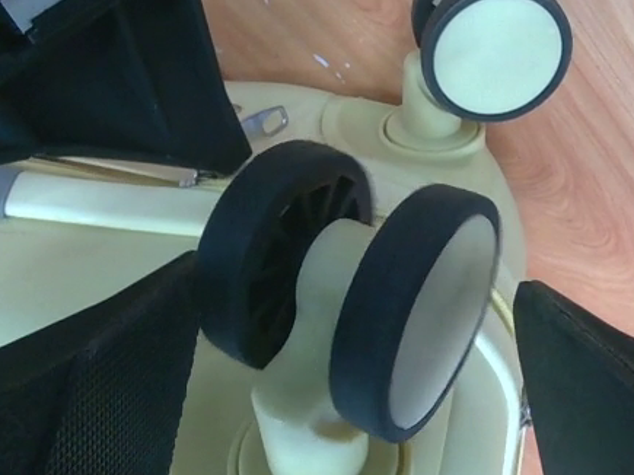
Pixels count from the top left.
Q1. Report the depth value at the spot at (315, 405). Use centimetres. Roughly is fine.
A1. Close to 14 centimetres.

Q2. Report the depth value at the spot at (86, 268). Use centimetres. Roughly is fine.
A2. Close to 21 centimetres.

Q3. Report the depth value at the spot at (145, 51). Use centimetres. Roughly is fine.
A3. Close to 18 centimetres.

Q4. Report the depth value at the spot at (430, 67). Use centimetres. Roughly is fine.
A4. Close to 22 centimetres.

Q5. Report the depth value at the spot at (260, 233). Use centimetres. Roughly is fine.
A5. Close to 13 centimetres.

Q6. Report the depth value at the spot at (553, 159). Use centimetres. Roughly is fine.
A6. Close to 30 centimetres.

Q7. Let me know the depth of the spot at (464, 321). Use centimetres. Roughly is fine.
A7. The spot at (464, 321) sits about 14 centimetres away.

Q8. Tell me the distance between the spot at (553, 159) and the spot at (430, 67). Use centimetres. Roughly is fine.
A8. Somewhere around 11 centimetres.

